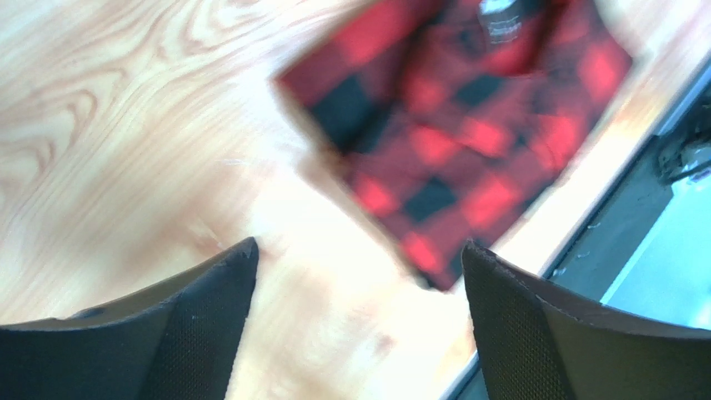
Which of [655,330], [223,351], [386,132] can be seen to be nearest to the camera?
[655,330]

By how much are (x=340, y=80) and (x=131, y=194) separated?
0.451 feet

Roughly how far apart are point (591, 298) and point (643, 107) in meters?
0.241

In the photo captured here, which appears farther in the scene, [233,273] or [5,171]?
[5,171]

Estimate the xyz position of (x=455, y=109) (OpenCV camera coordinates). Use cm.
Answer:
(6.7, -6.7, 25.6)

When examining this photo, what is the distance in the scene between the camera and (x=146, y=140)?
0.630 feet

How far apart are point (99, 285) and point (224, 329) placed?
5.27 inches

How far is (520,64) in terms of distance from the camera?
0.275 metres

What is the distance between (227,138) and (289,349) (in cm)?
15.8

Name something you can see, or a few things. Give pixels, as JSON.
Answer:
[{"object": "shirt", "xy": [467, 125]}]

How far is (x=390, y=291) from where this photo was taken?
0.300 metres

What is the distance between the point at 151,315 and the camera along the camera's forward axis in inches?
2.91

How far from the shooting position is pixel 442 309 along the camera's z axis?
336 mm

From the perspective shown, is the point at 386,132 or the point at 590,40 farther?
the point at 590,40

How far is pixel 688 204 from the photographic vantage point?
1.753ft

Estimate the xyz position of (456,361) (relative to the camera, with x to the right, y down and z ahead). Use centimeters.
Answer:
(9.8, 16.1, 36.6)

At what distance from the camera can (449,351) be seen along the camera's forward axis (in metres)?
0.356

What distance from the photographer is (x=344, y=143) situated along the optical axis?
24.2cm
